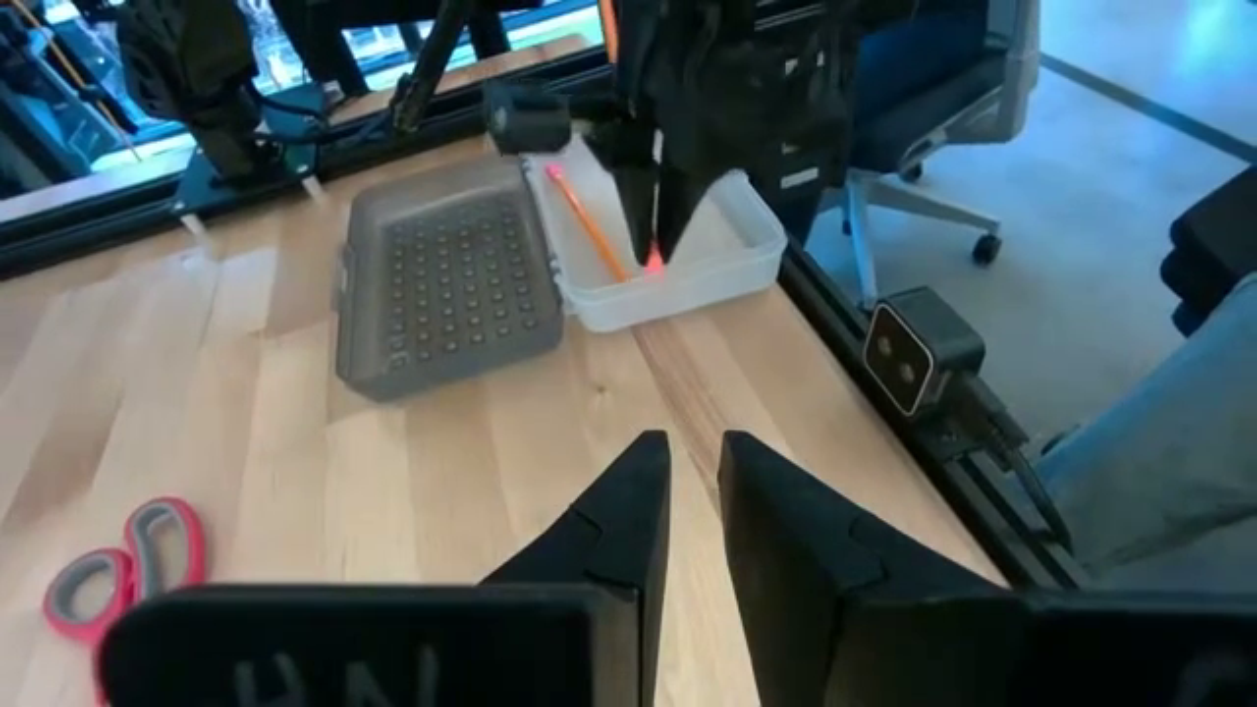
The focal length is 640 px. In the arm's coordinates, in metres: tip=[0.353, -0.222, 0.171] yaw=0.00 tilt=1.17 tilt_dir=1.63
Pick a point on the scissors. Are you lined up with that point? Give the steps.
Scissors: at (132, 566)
Spot straight below the gripper: below the picture
Offset right in the picture ≈ -0.291 m
Offset up in the picture ≈ 0.093 m
Picture right, in the arm's axes = (cos(yaw), sin(yaw)) = (cos(0.00), sin(0.00)) = (1.000, 0.000)
Picture up, in the arm's axes = (-sin(yaw), cos(yaw)) = (0.000, 1.000)
Move = offset right × picture right + offset up × picture up = -0.291 × (1.000, 0.000) + 0.093 × (0.000, 1.000) = (-0.291, 0.093) m
Target = tip + move = (0.353, -0.222) + (-0.291, 0.093) = (0.062, -0.129) m
Distance to move = √((-0.291)² + 0.093²) = 0.305 m
Lined up (within 0.02 m)? 0.305 ≥ 0.02, so no
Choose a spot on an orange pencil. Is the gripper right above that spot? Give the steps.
Orange pencil: at (564, 185)
Spot straight below the gripper: below the picture
Offset right in the picture ≈ -0.087 m
Offset up in the picture ≈ 0.395 m
Picture right, in the arm's axes = (cos(yaw), sin(yaw)) = (cos(0.00), sin(0.00)) = (1.000, 0.000)
Picture up, in the arm's axes = (-sin(yaw), cos(yaw)) = (0.000, 1.000)
Move = offset right × picture right + offset up × picture up = -0.087 × (1.000, 0.000) + 0.395 × (0.000, 1.000) = (-0.087, 0.395) m
Target = tip + move = (0.353, -0.222) + (-0.087, 0.395) = (0.266, 0.173) m
Distance to move = √((-0.087)² + 0.395²) = 0.404 m
Lined up (within 0.02 m)? 0.404 ≥ 0.02, so no
